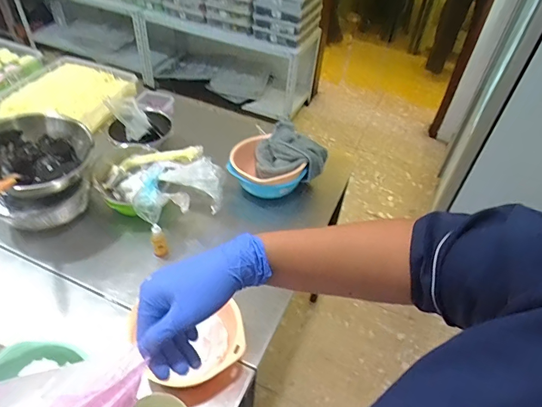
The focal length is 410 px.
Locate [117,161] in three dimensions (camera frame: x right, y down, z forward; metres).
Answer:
(-0.357, -0.098, 0.941)

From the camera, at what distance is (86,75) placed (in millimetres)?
1224

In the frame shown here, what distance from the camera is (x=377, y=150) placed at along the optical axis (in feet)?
7.52

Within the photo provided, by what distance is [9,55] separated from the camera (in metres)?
1.29

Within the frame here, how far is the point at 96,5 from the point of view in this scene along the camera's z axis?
2421 mm

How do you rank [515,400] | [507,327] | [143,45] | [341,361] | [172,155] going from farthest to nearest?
[143,45] → [341,361] → [172,155] → [507,327] → [515,400]

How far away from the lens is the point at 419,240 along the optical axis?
15.66 inches

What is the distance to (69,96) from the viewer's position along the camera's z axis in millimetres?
1141

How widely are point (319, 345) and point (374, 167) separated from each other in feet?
3.54

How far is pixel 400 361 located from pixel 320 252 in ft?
4.07

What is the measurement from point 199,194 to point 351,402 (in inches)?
36.16

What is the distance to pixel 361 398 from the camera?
1.37m

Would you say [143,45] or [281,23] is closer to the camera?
[281,23]

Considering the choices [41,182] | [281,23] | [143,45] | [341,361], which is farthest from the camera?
[143,45]

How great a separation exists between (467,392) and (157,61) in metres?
2.58

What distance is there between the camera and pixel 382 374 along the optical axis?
142.2cm

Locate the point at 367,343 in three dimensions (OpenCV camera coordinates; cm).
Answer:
(34.6, 50.2, 145.2)

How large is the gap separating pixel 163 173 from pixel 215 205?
0.14m

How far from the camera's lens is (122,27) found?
2.45 meters

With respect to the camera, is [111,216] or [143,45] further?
[143,45]

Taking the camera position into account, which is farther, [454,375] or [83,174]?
[83,174]

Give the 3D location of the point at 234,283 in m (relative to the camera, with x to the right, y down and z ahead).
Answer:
(-0.033, 0.072, 0.364)

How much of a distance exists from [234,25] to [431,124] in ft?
4.14
